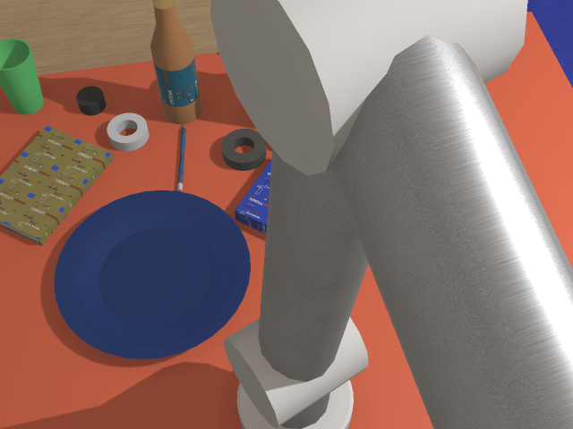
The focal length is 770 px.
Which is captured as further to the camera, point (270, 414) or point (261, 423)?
point (261, 423)

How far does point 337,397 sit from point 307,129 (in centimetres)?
60.8

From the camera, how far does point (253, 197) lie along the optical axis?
3.543 ft

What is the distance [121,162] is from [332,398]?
48.9 cm

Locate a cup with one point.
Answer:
(20, 77)

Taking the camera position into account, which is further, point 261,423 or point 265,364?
point 261,423

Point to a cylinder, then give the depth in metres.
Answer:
[90,100], 1.191 metres

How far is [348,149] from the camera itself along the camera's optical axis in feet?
1.103

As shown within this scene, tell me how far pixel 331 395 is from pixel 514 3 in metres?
0.634

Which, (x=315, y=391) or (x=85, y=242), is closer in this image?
(x=315, y=391)

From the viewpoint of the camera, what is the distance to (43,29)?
158.3 centimetres

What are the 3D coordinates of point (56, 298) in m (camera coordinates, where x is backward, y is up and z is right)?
(-0.997, -0.110, -0.298)

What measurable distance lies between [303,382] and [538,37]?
2.685 ft

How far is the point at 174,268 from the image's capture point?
103.9 centimetres

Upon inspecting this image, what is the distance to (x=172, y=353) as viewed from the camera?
952 mm

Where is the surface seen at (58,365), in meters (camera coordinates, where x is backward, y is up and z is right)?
(-0.965, -0.189, -0.286)

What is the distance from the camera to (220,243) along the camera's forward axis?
1053 millimetres

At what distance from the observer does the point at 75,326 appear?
975 millimetres

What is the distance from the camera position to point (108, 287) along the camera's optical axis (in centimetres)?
102.3
